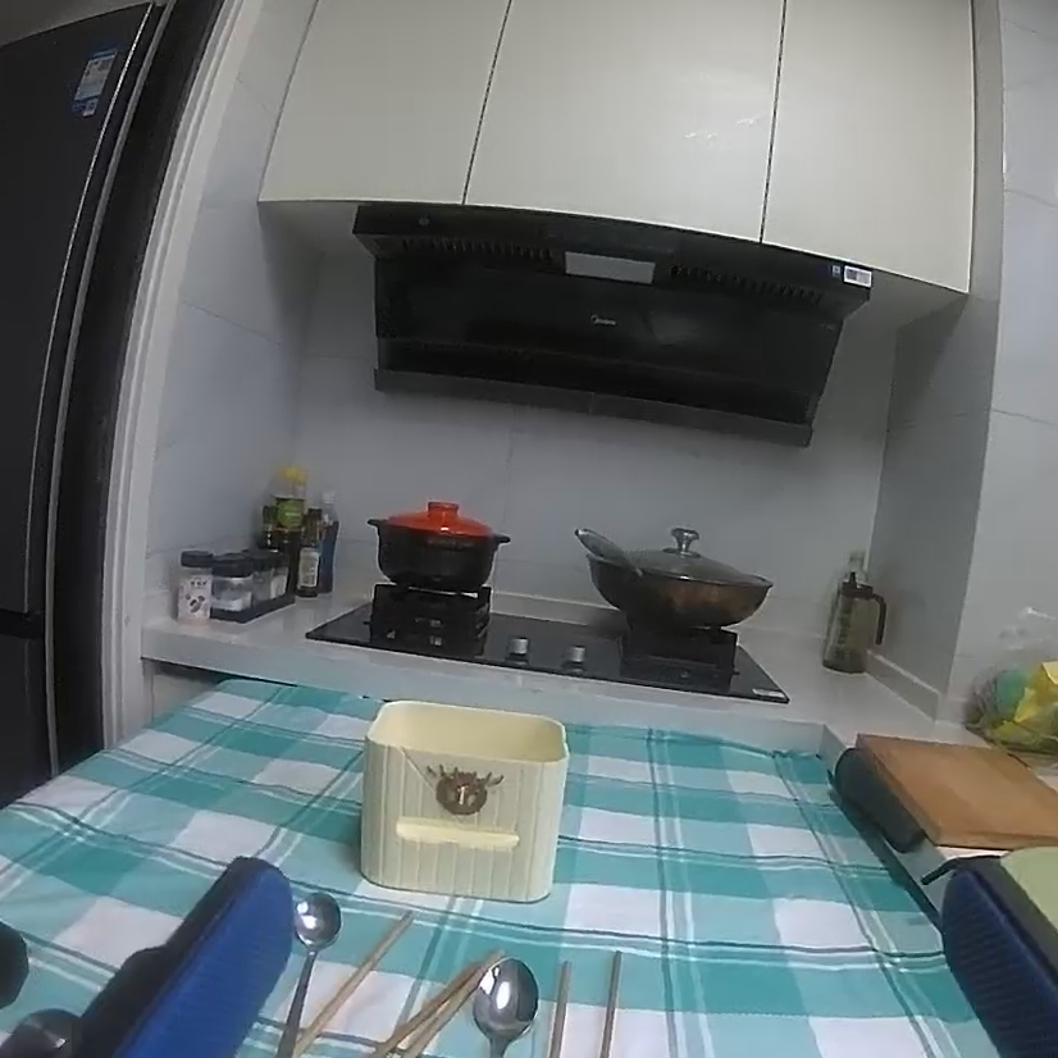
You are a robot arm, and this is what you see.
After spinning the image a half circle, would the wooden cutting board seen at x=972, y=797 lie left or right of centre? -> Left
Which border of the frame, left or right, lies furthest from the wooden cutting board seen at x=972, y=797? -> Left
